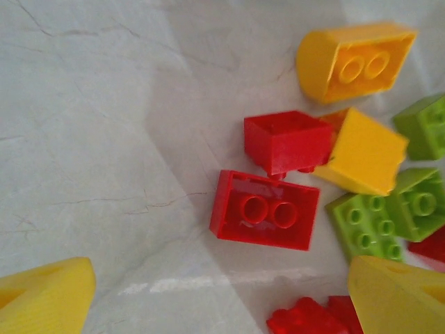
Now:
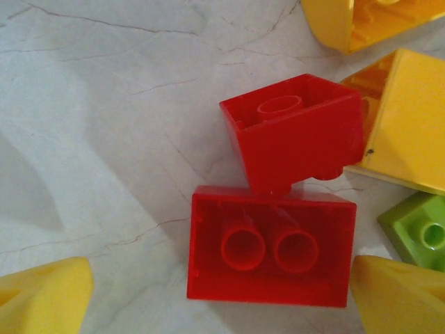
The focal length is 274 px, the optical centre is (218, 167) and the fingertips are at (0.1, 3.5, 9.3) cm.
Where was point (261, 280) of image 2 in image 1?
[259, 233]
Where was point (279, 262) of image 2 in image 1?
[274, 220]
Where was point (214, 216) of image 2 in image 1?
[236, 188]
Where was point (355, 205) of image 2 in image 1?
[319, 190]
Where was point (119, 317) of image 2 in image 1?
[147, 262]
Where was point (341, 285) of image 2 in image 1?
[307, 237]
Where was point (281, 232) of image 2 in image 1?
[277, 202]
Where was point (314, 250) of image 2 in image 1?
[294, 215]
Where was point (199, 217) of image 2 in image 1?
[231, 186]
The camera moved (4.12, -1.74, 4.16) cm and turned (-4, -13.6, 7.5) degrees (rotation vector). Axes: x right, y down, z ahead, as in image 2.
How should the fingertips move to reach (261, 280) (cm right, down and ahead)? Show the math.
Match in image 1: (259, 233)
Lens distortion: small
Corrected for the turn = (259, 233) rotated by (4, 13.6, -7.5) degrees = (336, 206)
Parallax in x = 336 - 261 = 75 px
Pixels from centre = 336 - 218 = 118 px
Depth = (focal length * move right - pixels from centre * move ahead) / parallax = (274 * 4.12 - 118 * 4.16) / 75 = (1128.88 - 490.88) / 75 = 638 / 75 = 8.5 cm
Right of the camera = (x - centre x) * depth / focal length = (261 - 218) * 8.5 / 274 = 1.3 cm
Down from the camera = (y - centre y) * depth / focal length = (280 - 167) * 8.5 / 274 = 3.5 cm
Offset = (right, down, depth) - fingertips = (1.3, 3.5, 8.5) - (0.1, 3.5, 9.3) = (1.2, 0.0, -0.8) cm
Would closing now pinch that exact spot? yes
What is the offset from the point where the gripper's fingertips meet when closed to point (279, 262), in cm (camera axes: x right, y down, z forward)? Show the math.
Match in image 1: (274, 220)
Lens distortion: small
Corrected for the turn = (274, 220) rotated by (4, 13.6, -7.5) degrees = (351, 191)
Parallax in x = 351 - 279 = 72 px
Pixels from centre = 351 - 218 = 133 px
Depth = (focal length * move right - pixels from centre * move ahead) / parallax = (274 * 4.12 - 133 * 4.16) / 72 = (1128.88 - 553.28) / 72 = 575.6 / 72 = 8.0 cm
Right of the camera = (x - centre x) * depth / focal length = (279 - 218) * 8.0 / 274 = 1.8 cm
Down from the camera = (y - centre y) * depth / focal length = (262 - 167) * 8.0 / 274 = 2.8 cm
Offset = (right, down, depth) - fingertips = (1.8, 2.8, 8.0) - (0.1, 3.5, 9.3) = (1.7, -0.7, -1.3) cm
Would closing now pinch that exact spot? maybe
